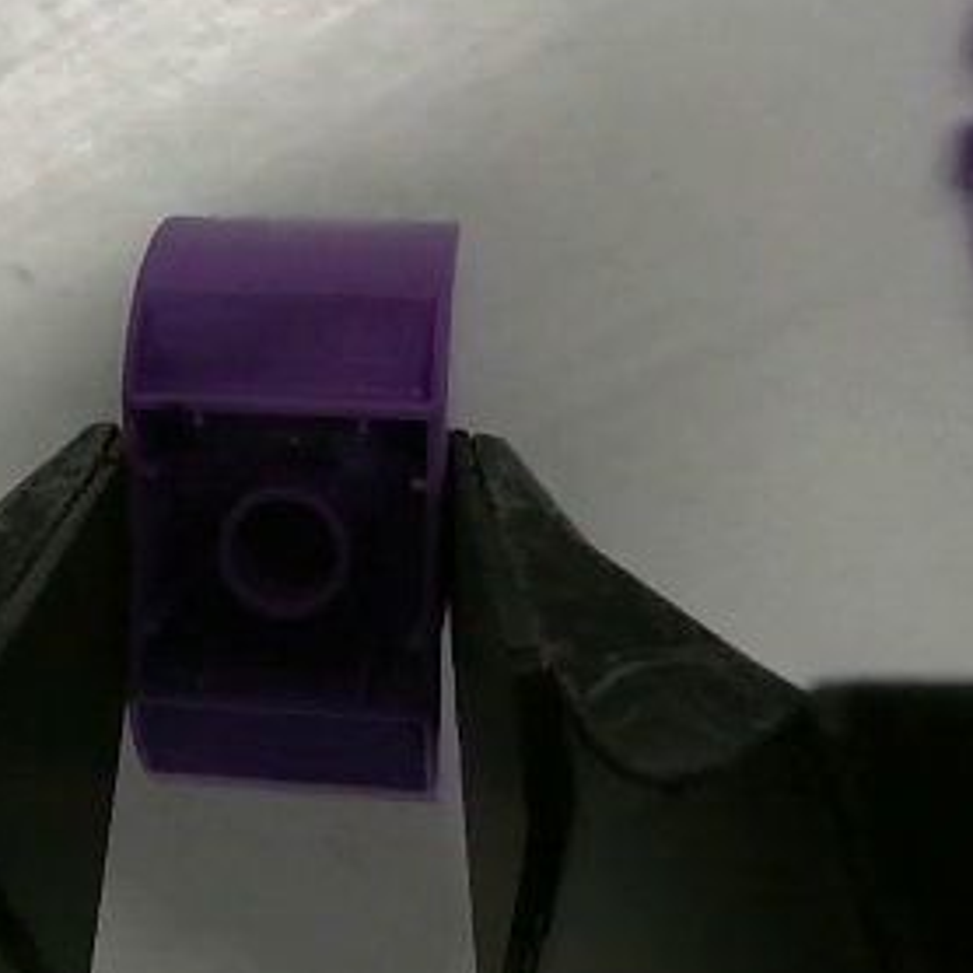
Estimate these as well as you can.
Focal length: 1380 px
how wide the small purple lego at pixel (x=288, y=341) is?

Approximately 0.030 m.

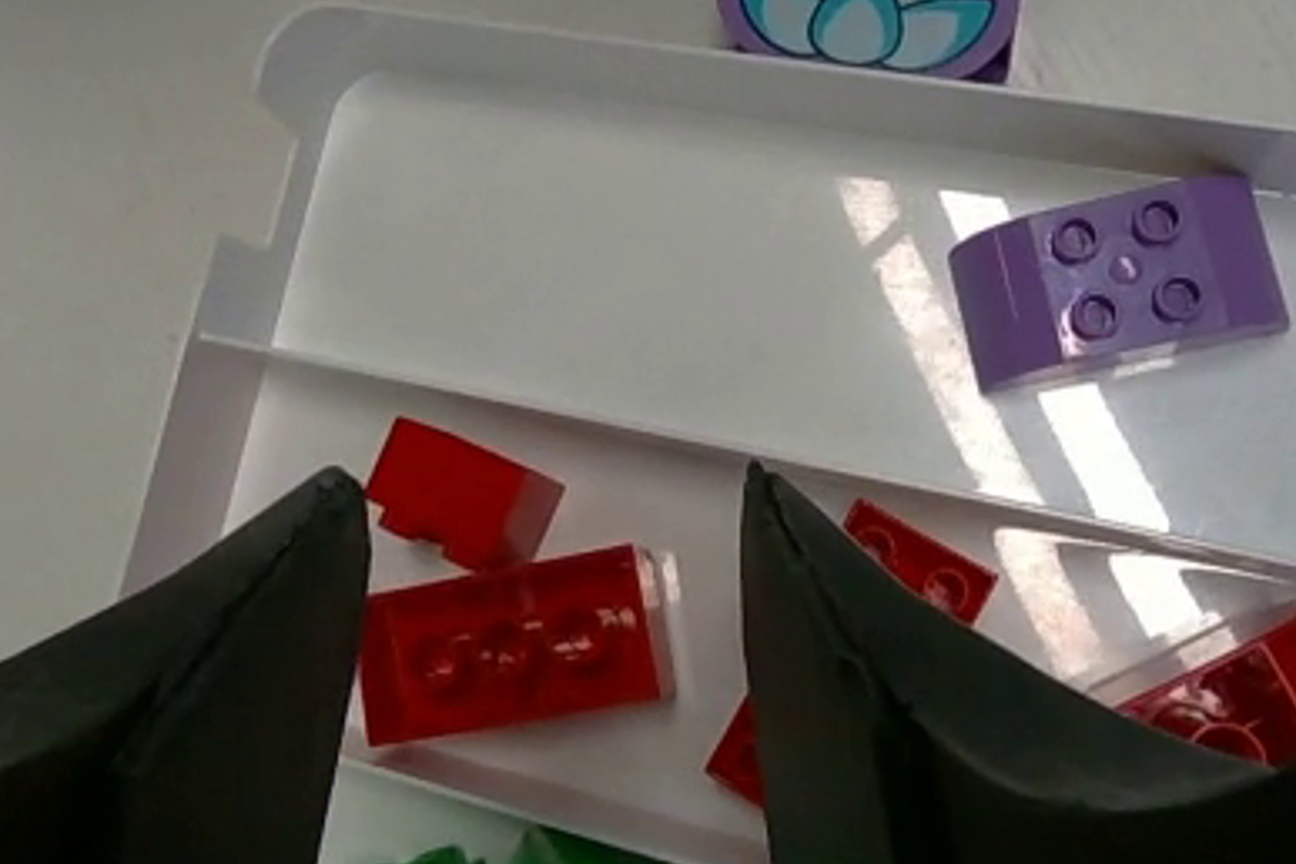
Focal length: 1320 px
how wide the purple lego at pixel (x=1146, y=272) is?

Approximately 0.033 m.

